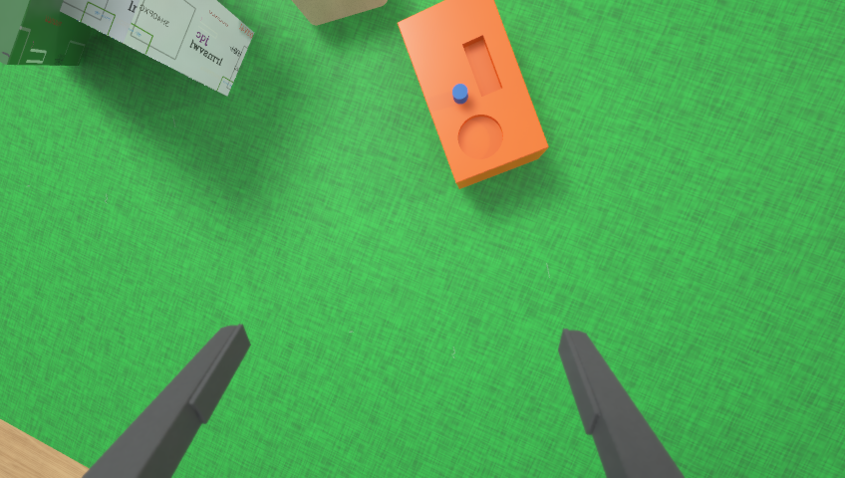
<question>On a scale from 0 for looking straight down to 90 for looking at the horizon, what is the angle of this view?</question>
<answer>9 deg</answer>
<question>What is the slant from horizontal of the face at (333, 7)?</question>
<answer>90 deg</answer>
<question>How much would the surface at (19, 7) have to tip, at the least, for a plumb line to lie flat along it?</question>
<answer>44 deg</answer>
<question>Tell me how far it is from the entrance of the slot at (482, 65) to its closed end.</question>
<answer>0.7cm</answer>
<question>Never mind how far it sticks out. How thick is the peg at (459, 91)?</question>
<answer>1.1cm</answer>
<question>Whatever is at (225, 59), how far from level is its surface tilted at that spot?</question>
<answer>90 deg</answer>
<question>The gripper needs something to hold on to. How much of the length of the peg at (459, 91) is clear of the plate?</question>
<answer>1.1cm</answer>
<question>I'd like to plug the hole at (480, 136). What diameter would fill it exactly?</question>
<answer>3.2cm</answer>
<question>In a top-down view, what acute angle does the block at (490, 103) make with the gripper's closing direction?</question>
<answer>70 deg</answer>
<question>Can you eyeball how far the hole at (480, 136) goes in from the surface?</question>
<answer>0.5cm</answer>
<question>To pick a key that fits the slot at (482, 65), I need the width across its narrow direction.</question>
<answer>1.6cm</answer>
